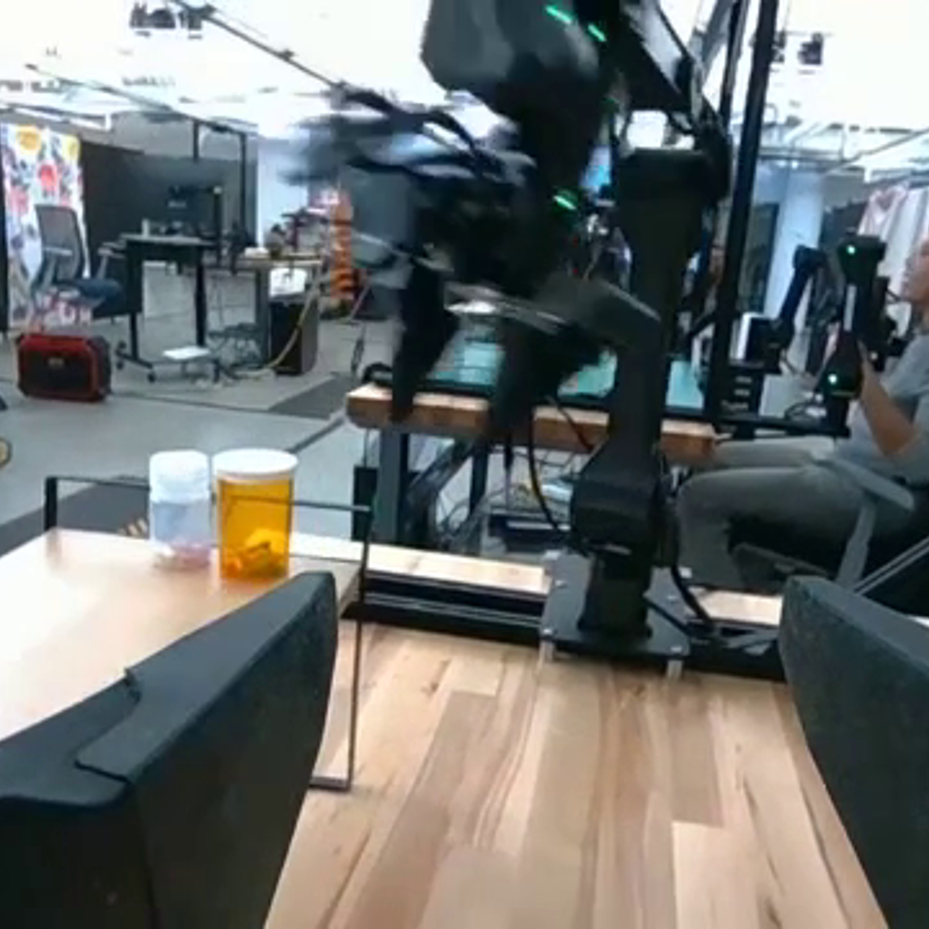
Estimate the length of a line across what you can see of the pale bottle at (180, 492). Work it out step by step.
Real size ≈ 6.2 cm
Edges: (180, 450), (180, 556)
Size in the image = 556 - 450 = 106 px
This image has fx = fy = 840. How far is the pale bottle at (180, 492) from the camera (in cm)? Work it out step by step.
Depth = focal length · real size / size in the image = 840 · 6.2 / 106 = 49.1 cm
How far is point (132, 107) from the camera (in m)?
5.30
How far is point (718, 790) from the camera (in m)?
0.57
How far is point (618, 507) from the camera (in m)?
0.70
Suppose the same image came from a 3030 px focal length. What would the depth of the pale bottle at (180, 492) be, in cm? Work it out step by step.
Depth = focal length · real size / size in the image = 3030 · 6.2 / 106 = 177.2 cm
